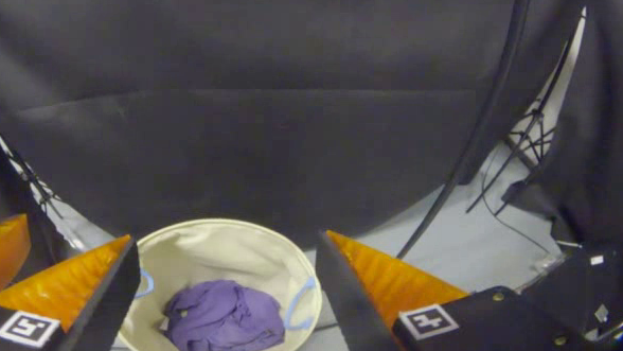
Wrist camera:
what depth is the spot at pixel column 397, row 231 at The z-distance from the camera to the spot at pixel column 397, row 231 is 1283 millimetres.
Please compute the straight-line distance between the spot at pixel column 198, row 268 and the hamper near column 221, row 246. Going straight from the spot at pixel column 198, row 268 to the hamper near column 221, row 246 covers 116 millimetres.
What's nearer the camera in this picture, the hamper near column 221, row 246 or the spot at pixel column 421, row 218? Of the hamper near column 221, row 246 and the spot at pixel column 421, row 218, the one in front from the camera's view is the hamper near column 221, row 246.
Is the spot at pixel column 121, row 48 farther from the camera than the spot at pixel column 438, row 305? yes
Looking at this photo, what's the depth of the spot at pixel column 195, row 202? The estimated depth of the spot at pixel column 195, row 202 from the camera is 829 millimetres.
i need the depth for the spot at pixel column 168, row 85 From the viewpoint of this photo, the spot at pixel column 168, row 85 is 566 millimetres away.
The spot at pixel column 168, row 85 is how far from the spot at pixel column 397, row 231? The straight-line distance between the spot at pixel column 397, row 231 and the spot at pixel column 168, row 85 is 1037 millimetres.
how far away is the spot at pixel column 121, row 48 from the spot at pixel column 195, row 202 The 3D distance between the spot at pixel column 195, row 202 and the spot at pixel column 121, row 48 comes to 479 millimetres.
